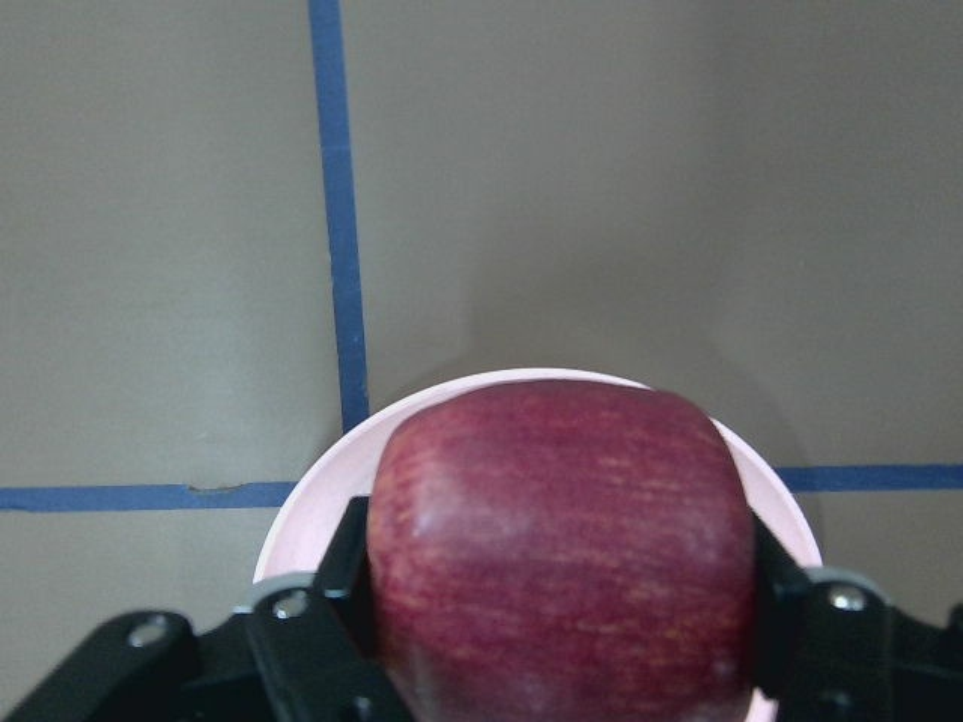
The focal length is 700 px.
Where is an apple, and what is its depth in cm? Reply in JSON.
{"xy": [560, 525], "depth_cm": 11.5}
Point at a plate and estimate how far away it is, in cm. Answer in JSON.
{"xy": [342, 474], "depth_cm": 23.7}
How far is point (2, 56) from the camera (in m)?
0.23
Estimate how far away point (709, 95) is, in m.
0.23
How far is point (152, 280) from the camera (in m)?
0.24
